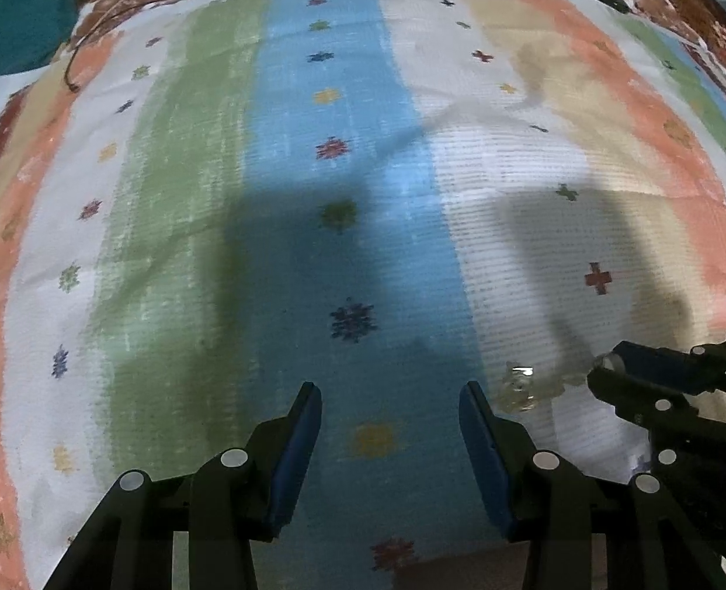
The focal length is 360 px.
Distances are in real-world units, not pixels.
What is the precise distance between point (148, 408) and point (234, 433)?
0.05 metres

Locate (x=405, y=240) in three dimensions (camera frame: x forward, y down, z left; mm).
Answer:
(182, -28, -21)

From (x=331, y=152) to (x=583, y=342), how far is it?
18.1 centimetres

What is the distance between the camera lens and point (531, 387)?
0.505 feet

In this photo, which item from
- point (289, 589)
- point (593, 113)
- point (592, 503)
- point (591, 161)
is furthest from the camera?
point (593, 113)

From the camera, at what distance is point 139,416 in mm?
150

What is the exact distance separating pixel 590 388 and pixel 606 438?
33mm

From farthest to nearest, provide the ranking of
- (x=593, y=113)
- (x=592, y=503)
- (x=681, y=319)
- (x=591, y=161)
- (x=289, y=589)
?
(x=593, y=113) → (x=591, y=161) → (x=681, y=319) → (x=289, y=589) → (x=592, y=503)

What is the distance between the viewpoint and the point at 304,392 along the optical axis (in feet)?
0.36

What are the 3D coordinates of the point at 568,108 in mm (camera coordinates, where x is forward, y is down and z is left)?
(218, -148, -157)

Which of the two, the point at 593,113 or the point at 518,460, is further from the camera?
the point at 593,113

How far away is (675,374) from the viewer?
0.369 ft

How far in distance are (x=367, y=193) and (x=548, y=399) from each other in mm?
144

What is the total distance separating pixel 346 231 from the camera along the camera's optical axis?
0.19 metres

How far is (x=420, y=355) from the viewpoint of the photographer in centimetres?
16.3

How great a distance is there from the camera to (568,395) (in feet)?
0.50

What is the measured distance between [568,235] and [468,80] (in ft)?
0.48

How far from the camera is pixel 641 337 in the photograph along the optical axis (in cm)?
15.8

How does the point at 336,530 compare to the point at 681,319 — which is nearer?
the point at 336,530

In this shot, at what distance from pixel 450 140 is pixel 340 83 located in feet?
0.32

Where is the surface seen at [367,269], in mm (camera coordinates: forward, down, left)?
(178, -13, -2)

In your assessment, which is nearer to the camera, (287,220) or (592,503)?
(592,503)

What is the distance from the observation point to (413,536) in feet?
0.44
